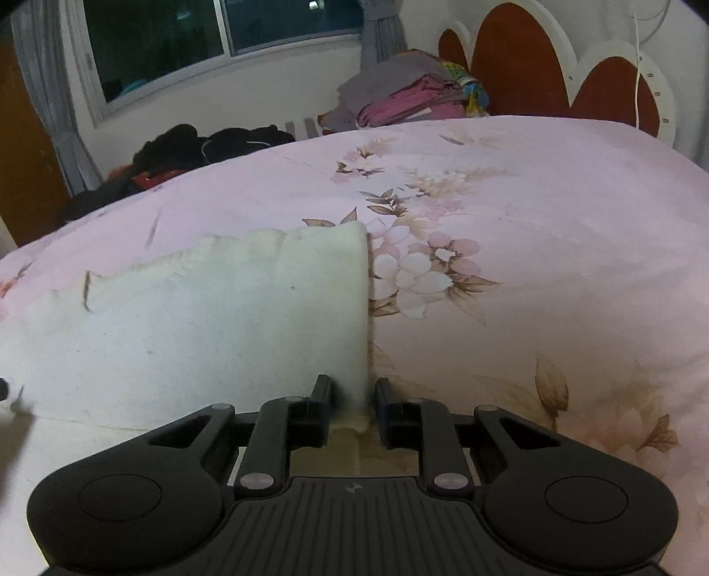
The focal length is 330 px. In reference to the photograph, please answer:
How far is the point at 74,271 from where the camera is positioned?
0.288 meters

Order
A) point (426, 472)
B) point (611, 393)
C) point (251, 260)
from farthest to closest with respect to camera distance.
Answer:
1. point (251, 260)
2. point (611, 393)
3. point (426, 472)

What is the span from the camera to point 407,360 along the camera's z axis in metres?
0.172

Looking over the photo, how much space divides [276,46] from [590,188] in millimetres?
1785

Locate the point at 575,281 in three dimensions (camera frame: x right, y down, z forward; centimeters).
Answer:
(15.6, -1.8, 19.2)

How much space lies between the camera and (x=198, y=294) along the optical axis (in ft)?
0.727

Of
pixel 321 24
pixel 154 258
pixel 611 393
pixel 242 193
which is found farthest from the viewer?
pixel 321 24

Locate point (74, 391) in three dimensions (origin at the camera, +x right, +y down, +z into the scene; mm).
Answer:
(-200, 62, 170)

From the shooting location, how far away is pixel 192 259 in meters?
0.256

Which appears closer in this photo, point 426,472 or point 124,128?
point 426,472

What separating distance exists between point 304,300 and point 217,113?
1811 millimetres

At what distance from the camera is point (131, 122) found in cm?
136.3

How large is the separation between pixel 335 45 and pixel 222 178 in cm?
160.6

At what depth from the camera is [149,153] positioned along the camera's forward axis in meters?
1.134

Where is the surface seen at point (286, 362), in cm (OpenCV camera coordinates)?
(-3.5, 3.0, 17.3)

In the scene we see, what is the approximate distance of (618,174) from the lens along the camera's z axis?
0.966ft

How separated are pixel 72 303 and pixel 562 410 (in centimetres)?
40.5

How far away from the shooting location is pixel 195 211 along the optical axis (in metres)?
0.323

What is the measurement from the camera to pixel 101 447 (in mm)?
140

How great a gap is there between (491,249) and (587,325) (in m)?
0.090

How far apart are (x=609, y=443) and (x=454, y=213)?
0.683 feet

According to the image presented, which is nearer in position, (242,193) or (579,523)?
(579,523)

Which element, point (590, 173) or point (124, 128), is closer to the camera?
point (590, 173)
